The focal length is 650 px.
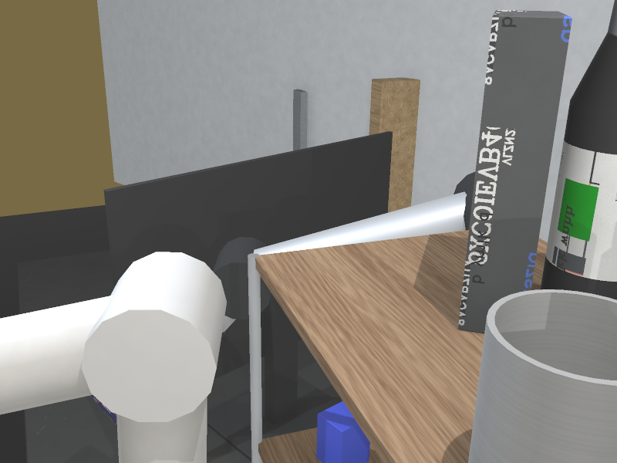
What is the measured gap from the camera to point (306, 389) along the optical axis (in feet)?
4.104

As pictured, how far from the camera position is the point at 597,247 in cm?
37.5

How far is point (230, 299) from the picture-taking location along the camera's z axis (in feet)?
2.491

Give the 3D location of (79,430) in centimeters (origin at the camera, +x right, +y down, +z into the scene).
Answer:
(-40.5, 35.0, 114.2)

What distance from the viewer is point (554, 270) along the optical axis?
400 mm

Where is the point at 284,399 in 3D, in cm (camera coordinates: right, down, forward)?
(-4.2, 29.8, 114.9)

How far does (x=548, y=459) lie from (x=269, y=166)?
815mm

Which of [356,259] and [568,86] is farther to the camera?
[568,86]

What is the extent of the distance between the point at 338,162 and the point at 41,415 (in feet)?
2.322

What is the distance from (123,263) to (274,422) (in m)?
0.441

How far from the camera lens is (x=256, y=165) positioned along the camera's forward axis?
0.992m

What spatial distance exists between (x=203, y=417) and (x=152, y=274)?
0.138 metres

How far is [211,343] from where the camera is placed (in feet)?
1.670

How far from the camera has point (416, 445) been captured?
11.87 inches

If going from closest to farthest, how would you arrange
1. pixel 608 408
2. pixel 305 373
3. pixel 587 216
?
pixel 608 408 < pixel 587 216 < pixel 305 373

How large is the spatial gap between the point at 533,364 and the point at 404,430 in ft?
0.348

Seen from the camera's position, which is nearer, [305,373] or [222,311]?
[222,311]

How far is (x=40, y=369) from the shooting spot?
1.688 feet

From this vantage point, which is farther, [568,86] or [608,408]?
[568,86]

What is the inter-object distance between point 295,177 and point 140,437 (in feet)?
1.909

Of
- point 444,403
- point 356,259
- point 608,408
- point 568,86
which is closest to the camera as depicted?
point 608,408

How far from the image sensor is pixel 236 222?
0.995 meters

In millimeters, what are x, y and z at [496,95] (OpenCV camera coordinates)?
(102, -74, 350)
